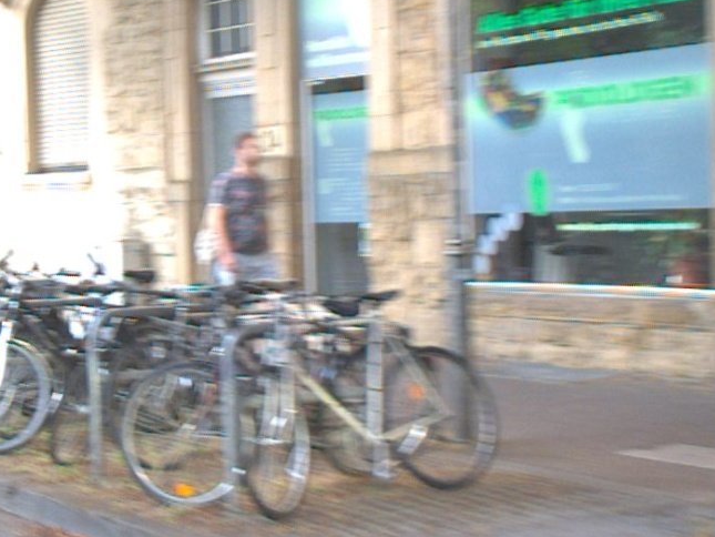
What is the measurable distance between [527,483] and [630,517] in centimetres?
94

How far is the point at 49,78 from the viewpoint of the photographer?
65.8 feet

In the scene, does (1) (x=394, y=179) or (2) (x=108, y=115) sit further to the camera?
(2) (x=108, y=115)

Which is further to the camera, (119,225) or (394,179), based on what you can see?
(119,225)

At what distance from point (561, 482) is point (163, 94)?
10072 millimetres

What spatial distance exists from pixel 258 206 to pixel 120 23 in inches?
209

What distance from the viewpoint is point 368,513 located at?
8509 mm

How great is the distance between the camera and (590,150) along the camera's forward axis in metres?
14.1

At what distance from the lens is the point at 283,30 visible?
55.6ft

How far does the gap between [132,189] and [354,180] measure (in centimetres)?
309

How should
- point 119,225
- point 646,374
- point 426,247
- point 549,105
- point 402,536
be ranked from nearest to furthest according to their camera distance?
1. point 402,536
2. point 646,374
3. point 549,105
4. point 426,247
5. point 119,225

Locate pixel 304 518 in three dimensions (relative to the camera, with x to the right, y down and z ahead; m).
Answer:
(-0.25, 1.12, 8.46)

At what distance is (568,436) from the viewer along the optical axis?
35.4 ft

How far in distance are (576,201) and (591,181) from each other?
0.77ft

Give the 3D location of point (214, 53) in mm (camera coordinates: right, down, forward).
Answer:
(-1461, -2105, 18398)

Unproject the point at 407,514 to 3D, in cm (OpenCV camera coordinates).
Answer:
(23, 109, 851)

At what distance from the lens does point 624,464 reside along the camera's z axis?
31.7ft

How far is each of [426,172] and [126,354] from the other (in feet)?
19.8

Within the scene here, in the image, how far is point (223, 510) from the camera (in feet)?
28.6

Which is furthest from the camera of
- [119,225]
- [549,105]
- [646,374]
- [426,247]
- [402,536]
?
[119,225]

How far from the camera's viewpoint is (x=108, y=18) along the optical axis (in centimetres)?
1899

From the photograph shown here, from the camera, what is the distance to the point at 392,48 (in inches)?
626

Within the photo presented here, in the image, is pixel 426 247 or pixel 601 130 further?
pixel 426 247
